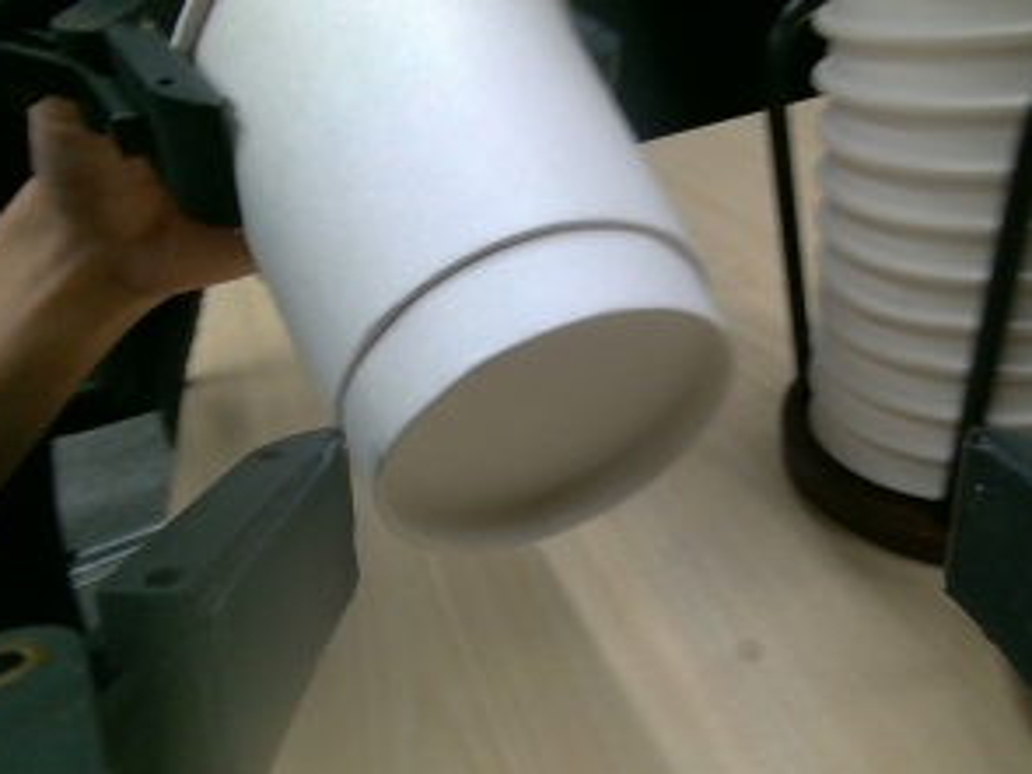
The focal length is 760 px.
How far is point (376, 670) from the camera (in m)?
0.202
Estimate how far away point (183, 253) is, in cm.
22.1
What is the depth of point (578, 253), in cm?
9.9
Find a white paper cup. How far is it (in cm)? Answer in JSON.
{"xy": [484, 271], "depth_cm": 9.7}
